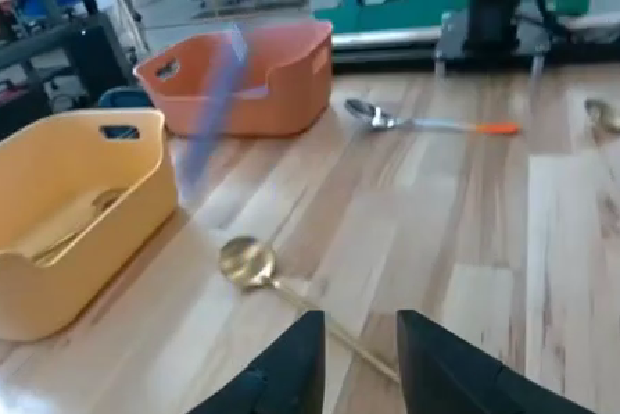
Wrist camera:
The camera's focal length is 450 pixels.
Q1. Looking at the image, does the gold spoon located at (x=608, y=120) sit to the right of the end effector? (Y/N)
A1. Y

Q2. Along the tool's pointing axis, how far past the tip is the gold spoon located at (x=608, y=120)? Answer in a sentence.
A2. The axial distance from the jaws to the gold spoon located at (x=608, y=120) is 31.4 cm.

